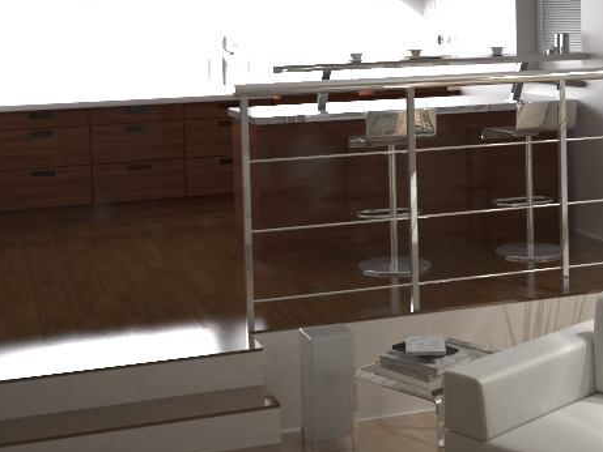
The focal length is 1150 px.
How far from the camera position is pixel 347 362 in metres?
4.79

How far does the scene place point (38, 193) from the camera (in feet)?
24.9

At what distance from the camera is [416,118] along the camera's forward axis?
226 inches

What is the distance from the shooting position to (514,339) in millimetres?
5347

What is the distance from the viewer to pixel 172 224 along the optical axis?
7540mm

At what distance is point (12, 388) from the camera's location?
4503 millimetres

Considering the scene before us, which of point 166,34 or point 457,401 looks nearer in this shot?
point 457,401

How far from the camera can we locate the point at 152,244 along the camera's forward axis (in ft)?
22.6

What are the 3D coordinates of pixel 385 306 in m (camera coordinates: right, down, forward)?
(0.38, 0.36, 5.30)

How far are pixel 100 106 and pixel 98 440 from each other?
3590 millimetres

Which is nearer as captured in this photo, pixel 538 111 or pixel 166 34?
pixel 538 111

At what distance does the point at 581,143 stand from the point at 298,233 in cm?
176

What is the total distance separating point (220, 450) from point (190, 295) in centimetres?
127

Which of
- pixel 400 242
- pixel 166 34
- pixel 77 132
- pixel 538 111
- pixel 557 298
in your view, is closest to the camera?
pixel 557 298

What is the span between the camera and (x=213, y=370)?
4.71 m

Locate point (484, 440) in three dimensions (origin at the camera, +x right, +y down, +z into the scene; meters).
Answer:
(0.61, 0.70, 3.88)

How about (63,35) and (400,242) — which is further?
(63,35)

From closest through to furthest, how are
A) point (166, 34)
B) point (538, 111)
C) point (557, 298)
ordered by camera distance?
point (557, 298) < point (538, 111) < point (166, 34)

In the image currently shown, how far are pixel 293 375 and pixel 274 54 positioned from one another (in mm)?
3913

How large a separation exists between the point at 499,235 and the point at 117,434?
9.82 ft

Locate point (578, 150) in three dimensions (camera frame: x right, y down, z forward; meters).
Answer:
(1.63, -0.44, 6.68)

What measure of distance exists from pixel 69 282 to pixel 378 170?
175cm

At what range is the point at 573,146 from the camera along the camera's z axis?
6731 millimetres
